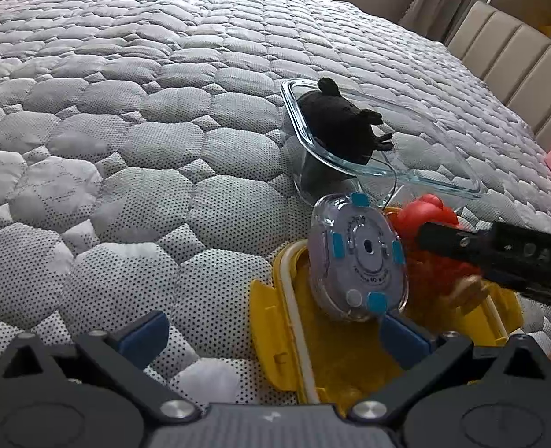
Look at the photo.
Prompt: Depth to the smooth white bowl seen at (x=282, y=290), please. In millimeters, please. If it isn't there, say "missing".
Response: missing

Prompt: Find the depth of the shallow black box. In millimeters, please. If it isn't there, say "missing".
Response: missing

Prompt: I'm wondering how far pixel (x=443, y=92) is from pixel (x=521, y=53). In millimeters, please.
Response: 640 mm.

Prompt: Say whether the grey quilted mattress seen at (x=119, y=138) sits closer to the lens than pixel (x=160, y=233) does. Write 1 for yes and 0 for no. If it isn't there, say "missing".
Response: 0

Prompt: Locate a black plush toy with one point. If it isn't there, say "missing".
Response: (x=339, y=120)

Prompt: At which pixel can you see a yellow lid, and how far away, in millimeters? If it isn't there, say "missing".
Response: (x=286, y=336), 176 mm

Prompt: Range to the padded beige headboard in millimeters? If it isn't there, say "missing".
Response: 786 mm.

